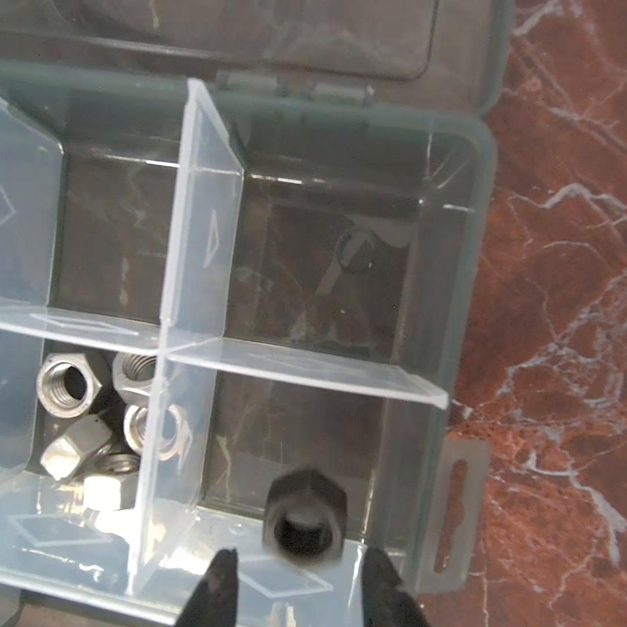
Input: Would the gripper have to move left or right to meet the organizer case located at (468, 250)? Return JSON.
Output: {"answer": "right"}
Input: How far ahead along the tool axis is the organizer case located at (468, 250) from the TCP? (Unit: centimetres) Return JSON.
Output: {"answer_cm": 3.8}
